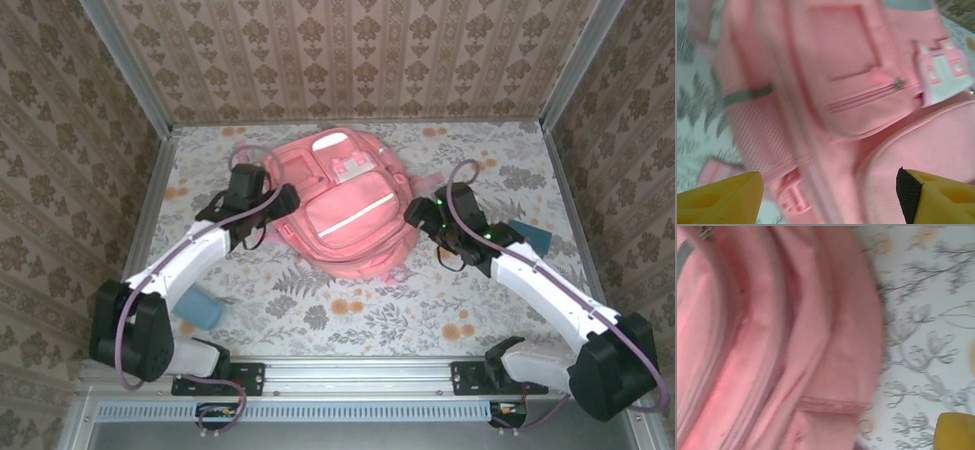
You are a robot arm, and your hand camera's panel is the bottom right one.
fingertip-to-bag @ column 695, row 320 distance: 11.1 cm
